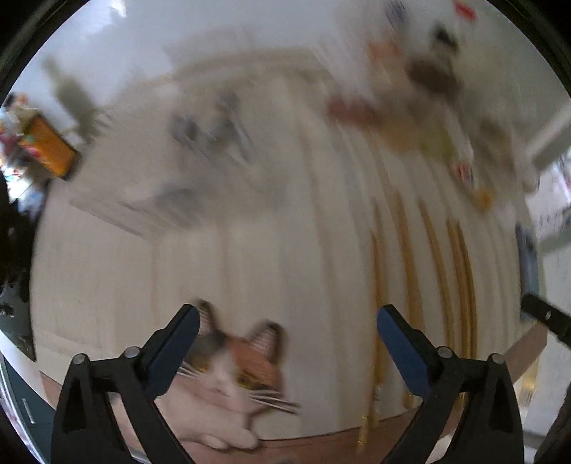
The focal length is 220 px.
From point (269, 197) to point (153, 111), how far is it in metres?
0.267

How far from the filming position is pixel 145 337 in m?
0.181

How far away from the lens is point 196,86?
26.0 cm

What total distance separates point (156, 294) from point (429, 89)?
34.8 cm

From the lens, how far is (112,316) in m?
0.186

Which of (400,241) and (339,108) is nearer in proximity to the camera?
(400,241)

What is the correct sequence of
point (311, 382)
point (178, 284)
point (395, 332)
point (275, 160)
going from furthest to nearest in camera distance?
1. point (275, 160)
2. point (178, 284)
3. point (311, 382)
4. point (395, 332)

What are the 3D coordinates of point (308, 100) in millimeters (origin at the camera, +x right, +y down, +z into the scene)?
(26, -194, 250)

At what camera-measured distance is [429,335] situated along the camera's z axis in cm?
17.4

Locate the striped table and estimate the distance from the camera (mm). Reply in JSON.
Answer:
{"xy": [250, 250], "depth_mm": 202}

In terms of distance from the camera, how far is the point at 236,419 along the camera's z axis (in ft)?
0.520

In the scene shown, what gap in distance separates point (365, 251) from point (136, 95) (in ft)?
1.368

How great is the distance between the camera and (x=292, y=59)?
0.810 ft

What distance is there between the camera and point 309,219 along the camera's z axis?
0.680 ft

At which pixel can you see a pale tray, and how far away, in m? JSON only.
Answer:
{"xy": [200, 168], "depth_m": 0.225}

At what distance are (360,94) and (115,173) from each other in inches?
14.11

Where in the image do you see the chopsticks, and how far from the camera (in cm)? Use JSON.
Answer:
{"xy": [441, 271], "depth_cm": 19.0}

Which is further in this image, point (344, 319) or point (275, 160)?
point (275, 160)

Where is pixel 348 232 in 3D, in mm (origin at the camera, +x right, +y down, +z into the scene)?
(56, -9, 203)

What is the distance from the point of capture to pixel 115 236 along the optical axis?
0.211 metres
